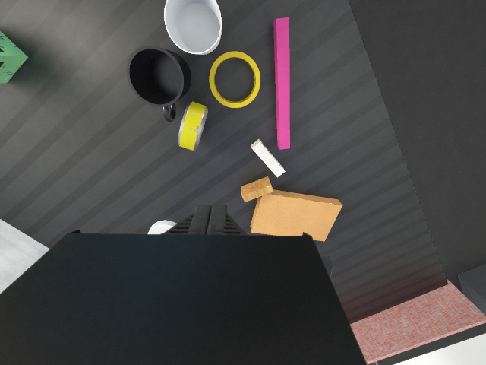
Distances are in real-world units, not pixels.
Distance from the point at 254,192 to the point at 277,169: 7.2 cm
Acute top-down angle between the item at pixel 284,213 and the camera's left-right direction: 12°
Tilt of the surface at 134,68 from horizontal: 89°
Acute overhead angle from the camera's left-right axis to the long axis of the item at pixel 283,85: 84°
